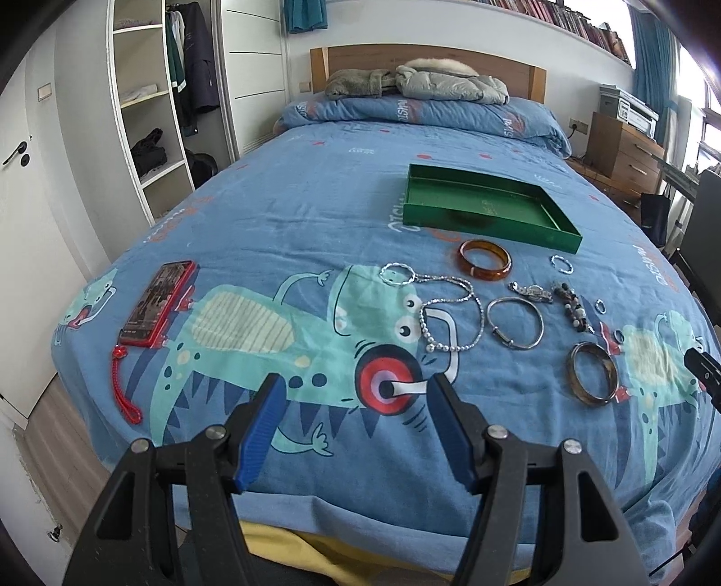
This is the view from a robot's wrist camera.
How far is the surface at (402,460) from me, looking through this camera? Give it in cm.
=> 18.7
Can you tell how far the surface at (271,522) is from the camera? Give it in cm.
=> 15.9
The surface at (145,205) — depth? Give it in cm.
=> 76.6
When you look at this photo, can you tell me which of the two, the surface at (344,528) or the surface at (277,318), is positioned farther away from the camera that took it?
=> surface at (277,318)
